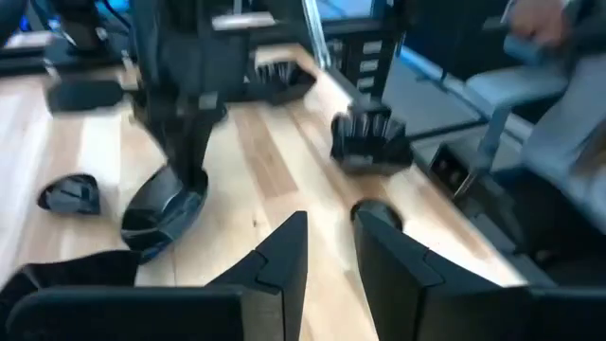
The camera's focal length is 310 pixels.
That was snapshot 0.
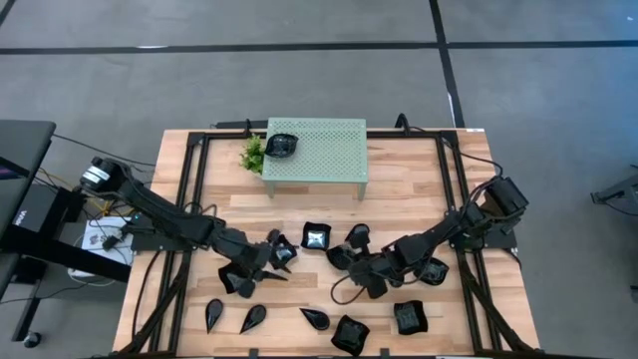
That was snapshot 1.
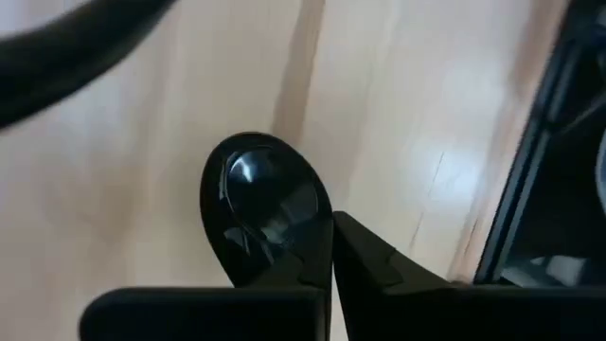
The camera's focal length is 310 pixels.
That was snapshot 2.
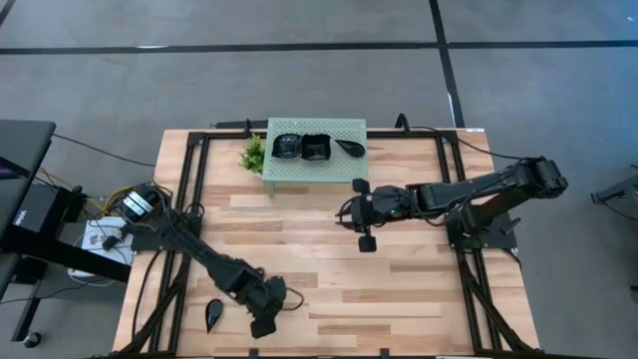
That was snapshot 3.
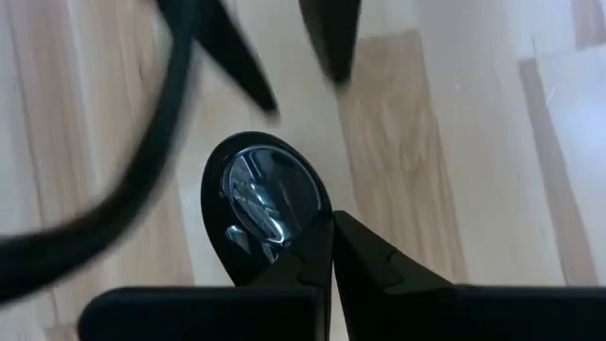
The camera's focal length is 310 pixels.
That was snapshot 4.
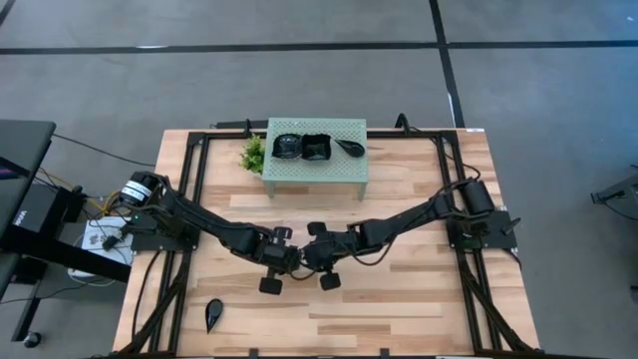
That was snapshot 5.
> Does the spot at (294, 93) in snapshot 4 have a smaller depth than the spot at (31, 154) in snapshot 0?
Yes
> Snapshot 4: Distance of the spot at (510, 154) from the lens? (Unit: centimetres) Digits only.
14.9
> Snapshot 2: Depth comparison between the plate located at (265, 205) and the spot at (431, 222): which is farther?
spot at (431, 222)
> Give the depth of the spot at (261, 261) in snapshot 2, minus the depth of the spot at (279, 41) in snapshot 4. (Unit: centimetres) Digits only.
-5.1
